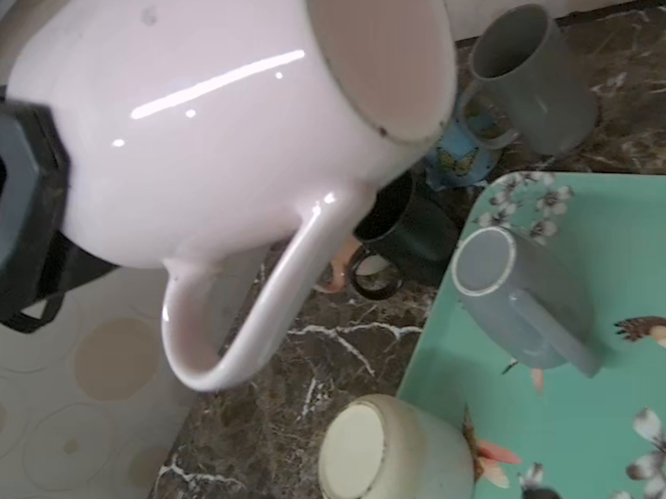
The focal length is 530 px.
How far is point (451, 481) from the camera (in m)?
0.391
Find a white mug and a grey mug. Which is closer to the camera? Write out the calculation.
White mug: pixel (244, 73), depth ≈ 10.0 cm
Grey mug: pixel (523, 296), depth ≈ 35.7 cm
Comparison: 10.0 < 35.7
Closer: white mug
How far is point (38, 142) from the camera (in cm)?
12.3
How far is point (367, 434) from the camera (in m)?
0.379
